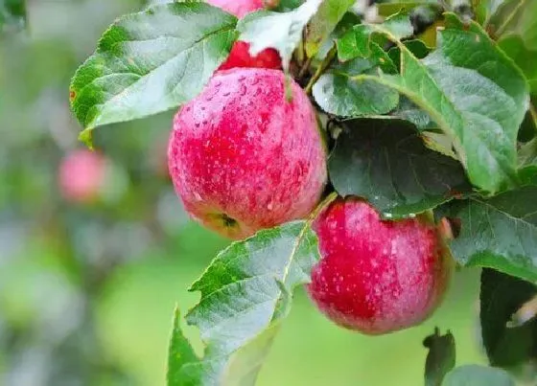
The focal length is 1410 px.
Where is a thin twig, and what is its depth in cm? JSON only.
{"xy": [321, 68], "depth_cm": 65.9}
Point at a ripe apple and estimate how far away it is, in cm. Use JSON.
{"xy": [246, 152], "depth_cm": 64.0}
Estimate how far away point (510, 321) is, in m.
0.70
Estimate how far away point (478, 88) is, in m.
0.59
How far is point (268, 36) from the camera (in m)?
0.59
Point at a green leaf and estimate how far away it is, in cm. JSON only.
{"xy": [467, 98], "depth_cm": 59.2}
